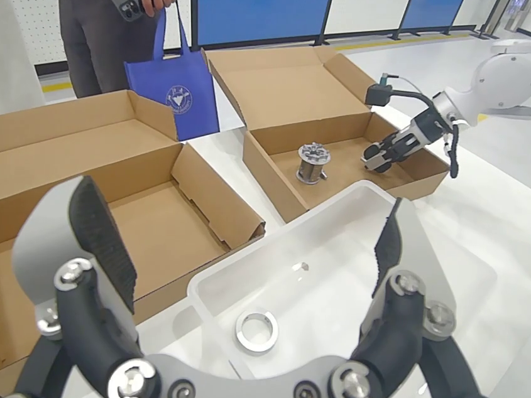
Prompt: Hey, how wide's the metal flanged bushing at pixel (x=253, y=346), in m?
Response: 0.05 m

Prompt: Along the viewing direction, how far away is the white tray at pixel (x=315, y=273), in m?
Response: 0.42 m

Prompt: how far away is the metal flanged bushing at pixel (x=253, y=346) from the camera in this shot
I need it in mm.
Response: 337 mm

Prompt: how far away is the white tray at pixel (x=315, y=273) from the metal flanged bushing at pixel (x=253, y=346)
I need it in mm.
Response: 138 mm

